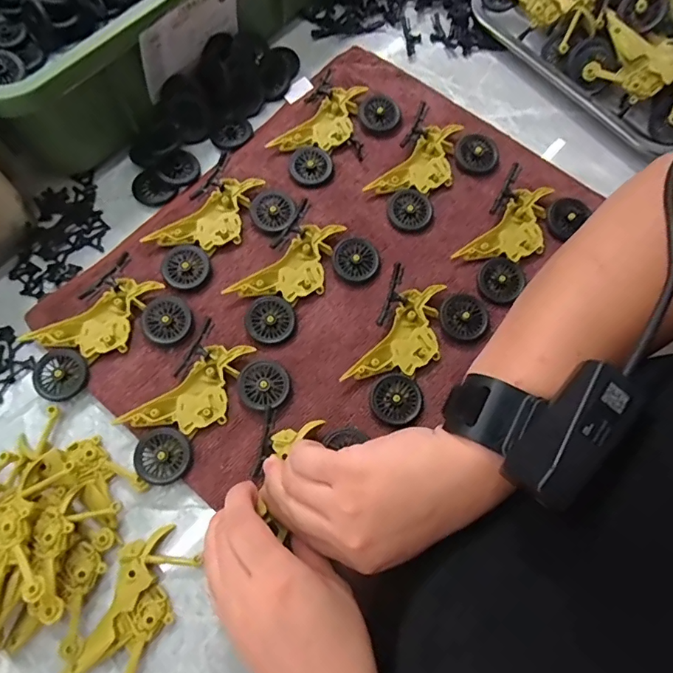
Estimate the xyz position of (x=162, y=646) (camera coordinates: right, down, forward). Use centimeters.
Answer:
(-11.0, 19.6, 29.5)

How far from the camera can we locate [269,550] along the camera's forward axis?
254 millimetres

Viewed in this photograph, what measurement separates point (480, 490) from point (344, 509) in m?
0.072

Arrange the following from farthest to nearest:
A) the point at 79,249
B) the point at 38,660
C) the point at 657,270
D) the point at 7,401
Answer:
1. the point at 79,249
2. the point at 7,401
3. the point at 38,660
4. the point at 657,270

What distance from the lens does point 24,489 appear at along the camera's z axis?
0.997 ft

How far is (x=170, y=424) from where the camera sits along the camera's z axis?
33.3 cm

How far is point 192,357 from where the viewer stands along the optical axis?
0.349 m

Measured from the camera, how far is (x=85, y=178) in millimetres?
427

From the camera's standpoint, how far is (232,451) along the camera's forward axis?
0.335 meters

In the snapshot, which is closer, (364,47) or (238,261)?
(238,261)

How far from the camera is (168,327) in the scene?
36.2 cm

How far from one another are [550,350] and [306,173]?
260 millimetres

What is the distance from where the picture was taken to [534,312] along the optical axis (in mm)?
277

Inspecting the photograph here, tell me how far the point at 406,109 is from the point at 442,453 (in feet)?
1.094

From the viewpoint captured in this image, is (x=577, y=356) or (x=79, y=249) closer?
(x=577, y=356)

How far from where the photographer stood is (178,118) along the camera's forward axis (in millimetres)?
435

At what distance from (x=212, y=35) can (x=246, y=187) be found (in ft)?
0.482

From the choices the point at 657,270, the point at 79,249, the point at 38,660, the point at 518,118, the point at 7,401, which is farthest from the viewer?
the point at 518,118

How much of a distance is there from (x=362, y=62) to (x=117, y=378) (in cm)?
37.0

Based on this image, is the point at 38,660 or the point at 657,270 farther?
the point at 38,660

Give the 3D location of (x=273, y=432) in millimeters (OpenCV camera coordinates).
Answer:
(-44, 68, 334)

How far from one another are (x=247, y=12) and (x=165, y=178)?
0.191 m

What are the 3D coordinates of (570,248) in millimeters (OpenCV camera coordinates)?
(133, -50, 276)
